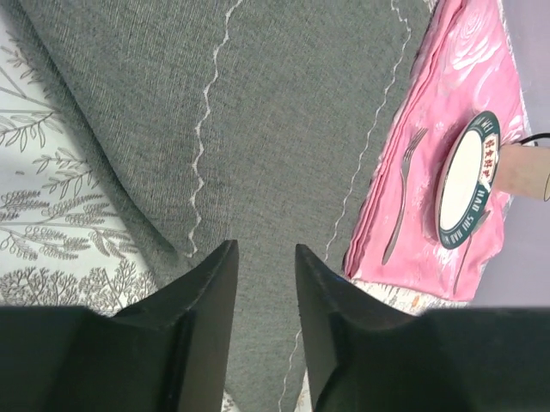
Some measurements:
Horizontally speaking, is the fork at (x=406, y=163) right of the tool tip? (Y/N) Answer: Y
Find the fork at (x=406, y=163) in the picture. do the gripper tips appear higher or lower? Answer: lower
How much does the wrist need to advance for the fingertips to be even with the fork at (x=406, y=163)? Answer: 0.195 m
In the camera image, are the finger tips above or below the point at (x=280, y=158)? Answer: below
